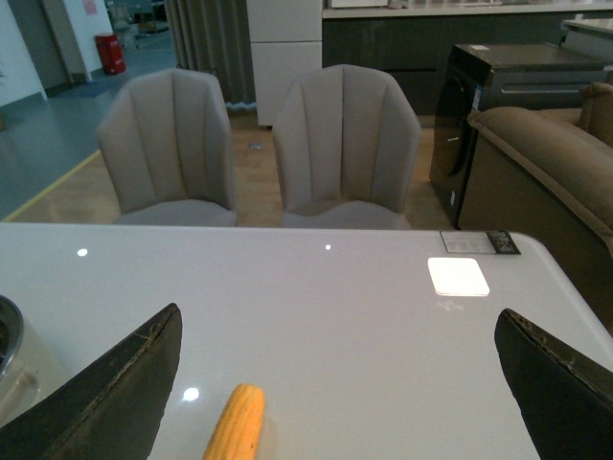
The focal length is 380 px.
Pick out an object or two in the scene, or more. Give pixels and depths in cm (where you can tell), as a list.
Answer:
- dark cabinet (498, 86)
- corn (237, 423): 38.0 cm
- brown sofa (536, 172)

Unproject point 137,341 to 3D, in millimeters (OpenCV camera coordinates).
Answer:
(-37, 23, 82)

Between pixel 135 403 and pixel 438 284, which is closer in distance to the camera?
pixel 135 403

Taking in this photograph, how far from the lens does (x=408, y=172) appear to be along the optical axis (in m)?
1.175

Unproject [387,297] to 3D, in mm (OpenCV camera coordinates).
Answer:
(131, 102, 620)

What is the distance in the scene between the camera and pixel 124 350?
0.079 m

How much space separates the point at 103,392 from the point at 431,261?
26.73 inches

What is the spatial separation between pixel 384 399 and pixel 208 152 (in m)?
1.021

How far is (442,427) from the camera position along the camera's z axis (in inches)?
17.04

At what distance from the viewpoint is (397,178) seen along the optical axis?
1.197m

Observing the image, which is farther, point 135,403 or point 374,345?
point 374,345

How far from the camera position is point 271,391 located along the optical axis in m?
0.468

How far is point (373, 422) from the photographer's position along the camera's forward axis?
1.437ft

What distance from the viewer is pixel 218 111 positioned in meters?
1.175

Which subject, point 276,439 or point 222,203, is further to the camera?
point 222,203

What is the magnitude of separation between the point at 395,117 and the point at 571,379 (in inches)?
44.06

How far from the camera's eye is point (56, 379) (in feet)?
1.347

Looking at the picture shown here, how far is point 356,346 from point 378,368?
4.5 centimetres
